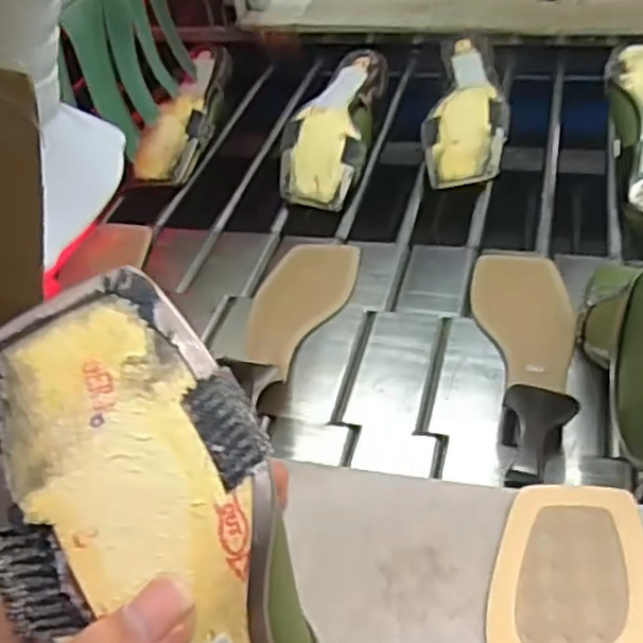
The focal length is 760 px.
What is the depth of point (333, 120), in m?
0.784
